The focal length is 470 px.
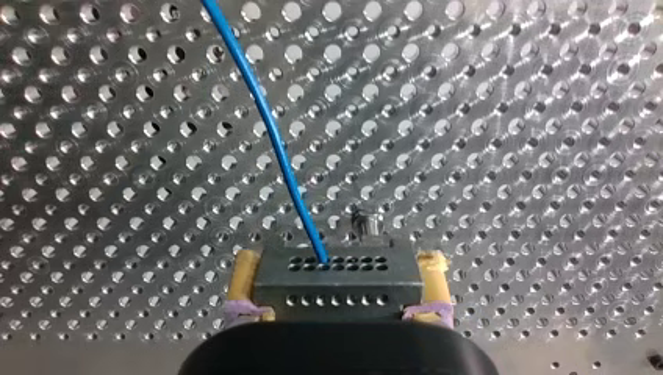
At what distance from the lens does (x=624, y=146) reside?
25.0cm

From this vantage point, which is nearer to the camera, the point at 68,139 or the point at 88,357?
the point at 68,139

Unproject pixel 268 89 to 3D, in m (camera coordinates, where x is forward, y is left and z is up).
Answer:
(0.238, 0.033, 0.056)

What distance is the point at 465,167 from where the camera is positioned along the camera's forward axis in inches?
10.14

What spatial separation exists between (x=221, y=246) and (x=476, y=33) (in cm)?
18.1

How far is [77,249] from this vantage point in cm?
28.4

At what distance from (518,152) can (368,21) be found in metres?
0.106

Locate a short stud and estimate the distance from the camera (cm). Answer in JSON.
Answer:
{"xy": [360, 221], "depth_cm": 26.7}

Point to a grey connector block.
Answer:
[336, 275]

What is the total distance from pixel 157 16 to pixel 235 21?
1.41 inches

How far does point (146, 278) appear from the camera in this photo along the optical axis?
0.294 metres

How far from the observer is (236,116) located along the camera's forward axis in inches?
9.62

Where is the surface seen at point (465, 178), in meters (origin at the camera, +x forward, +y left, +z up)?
(0.260, -0.073, 0.012)

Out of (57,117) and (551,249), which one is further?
(551,249)

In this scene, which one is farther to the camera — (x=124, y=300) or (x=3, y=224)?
(x=124, y=300)

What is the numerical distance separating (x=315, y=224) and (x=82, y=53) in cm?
14.6

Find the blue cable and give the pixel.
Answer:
(274,133)

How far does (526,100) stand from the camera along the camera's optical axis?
0.786 feet

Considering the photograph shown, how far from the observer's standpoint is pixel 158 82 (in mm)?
237

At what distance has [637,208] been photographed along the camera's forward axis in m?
0.267
